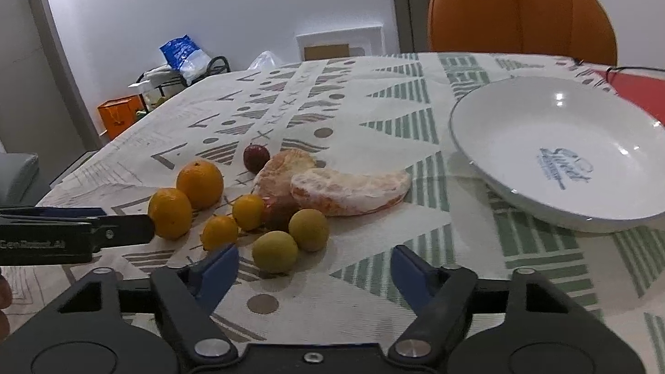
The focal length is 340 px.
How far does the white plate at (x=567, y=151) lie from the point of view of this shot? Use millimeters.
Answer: Somewhere near 234 millimeters.
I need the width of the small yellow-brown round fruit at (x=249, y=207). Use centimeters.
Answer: About 2.3 centimeters across.
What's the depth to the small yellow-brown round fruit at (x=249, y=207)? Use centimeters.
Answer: It's roughly 23.9 centimeters from the lens.
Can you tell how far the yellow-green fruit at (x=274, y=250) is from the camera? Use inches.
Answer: It's roughly 7.9 inches from the lens.
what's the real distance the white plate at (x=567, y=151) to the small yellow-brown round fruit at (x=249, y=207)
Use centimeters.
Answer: Roughly 26.6 centimeters in a straight line.
